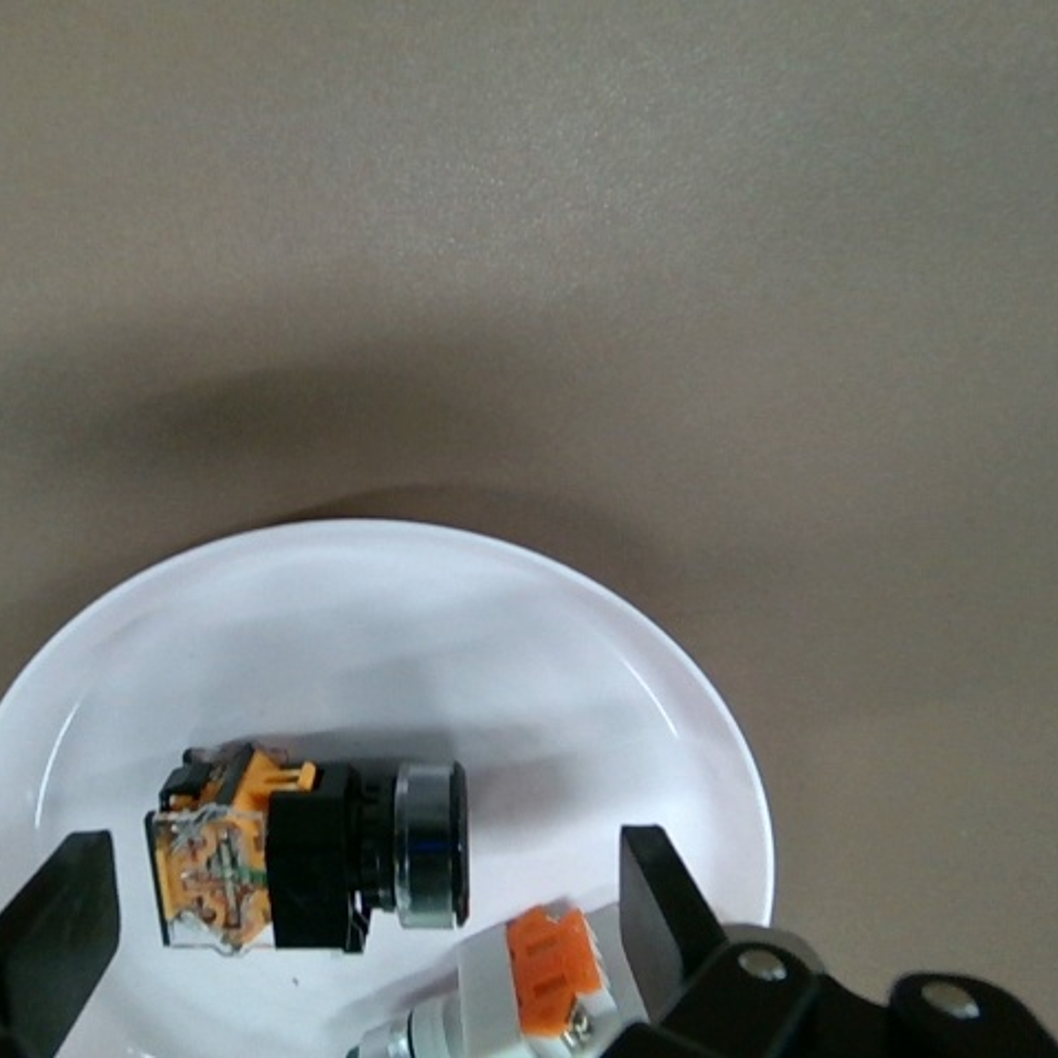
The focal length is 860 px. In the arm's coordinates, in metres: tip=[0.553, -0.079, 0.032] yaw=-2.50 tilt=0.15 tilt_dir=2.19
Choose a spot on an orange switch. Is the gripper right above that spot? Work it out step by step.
Orange switch: at (311, 851)
Spot straight below the gripper: (377, 739)
Gap right in the picture ≈ -0.014 m
Gap up in the picture ≈ -0.012 m
Picture right, in the arm's axes = (cos(yaw), sin(yaw)) = (cos(-2.50), sin(-2.50)) = (-0.801, -0.598)
Picture up, in the arm's axes = (-sin(yaw), cos(yaw)) = (0.598, -0.801)
Move = gap right × picture right + gap up × picture up = -0.014 × (-0.801, -0.598) + (-0.012) × (0.598, -0.801) = (0.004, 0.018) m
Goal = tip + move = (0.553, -0.079) + (0.004, 0.018) = (0.557, -0.061) m
Distance to move = √(0.004² + 0.018²) = 0.018 m
Lined up (within 0.02 m)? 0.018 < 0.02, so yes
